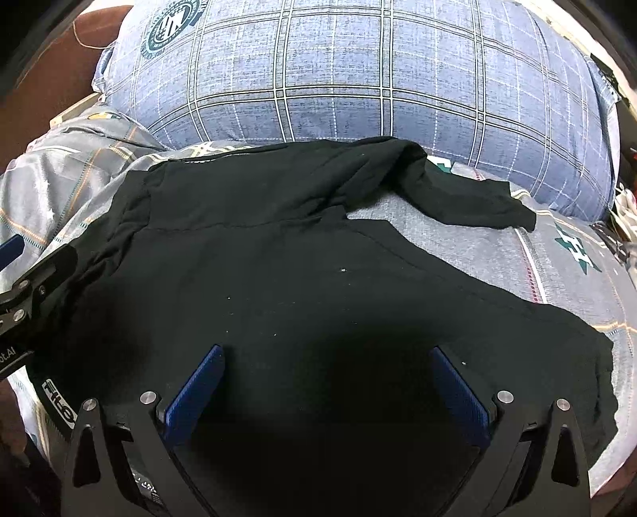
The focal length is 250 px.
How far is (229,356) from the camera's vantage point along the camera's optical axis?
0.362 feet

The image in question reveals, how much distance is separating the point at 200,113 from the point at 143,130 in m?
0.13

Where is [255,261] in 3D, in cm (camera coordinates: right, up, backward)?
(-4.1, 0.8, -14.3)

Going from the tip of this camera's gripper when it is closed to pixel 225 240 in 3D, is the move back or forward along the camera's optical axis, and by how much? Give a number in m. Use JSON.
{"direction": "forward", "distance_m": 0.023}

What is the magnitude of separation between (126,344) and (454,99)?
46.6 centimetres

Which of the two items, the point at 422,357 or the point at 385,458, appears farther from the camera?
the point at 422,357

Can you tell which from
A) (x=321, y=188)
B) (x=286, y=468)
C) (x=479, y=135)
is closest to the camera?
(x=286, y=468)

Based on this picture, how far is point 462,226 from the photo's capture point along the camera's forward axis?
0.19 metres

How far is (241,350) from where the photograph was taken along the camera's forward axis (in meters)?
0.11

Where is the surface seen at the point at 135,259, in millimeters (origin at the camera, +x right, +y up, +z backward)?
(-145, 12, -147)

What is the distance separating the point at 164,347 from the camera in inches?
4.42

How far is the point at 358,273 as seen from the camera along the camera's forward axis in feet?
0.45

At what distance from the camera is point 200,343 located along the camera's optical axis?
0.374 feet

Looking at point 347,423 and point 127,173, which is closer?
point 347,423

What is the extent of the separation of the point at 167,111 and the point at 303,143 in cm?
27.9

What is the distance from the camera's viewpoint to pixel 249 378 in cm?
10.5

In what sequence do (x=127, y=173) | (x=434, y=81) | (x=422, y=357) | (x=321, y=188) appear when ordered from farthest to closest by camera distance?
1. (x=434, y=81)
2. (x=127, y=173)
3. (x=321, y=188)
4. (x=422, y=357)

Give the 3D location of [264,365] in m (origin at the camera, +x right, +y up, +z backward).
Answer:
(-0.029, -0.043, -0.108)

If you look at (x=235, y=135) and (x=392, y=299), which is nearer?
(x=392, y=299)

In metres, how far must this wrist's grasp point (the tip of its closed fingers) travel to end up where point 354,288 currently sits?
0.03

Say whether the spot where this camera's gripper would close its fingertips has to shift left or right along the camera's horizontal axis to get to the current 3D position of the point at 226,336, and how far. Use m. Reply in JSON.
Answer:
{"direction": "left", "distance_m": 0.051}

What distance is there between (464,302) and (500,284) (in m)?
0.06

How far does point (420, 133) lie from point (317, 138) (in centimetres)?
15.7

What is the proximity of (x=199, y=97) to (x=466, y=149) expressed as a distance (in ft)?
1.44

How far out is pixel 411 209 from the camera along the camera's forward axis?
19.7 cm

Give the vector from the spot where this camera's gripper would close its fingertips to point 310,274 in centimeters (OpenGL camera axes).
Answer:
(-0.9, 3.7, -0.8)

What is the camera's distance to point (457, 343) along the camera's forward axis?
0.377 feet
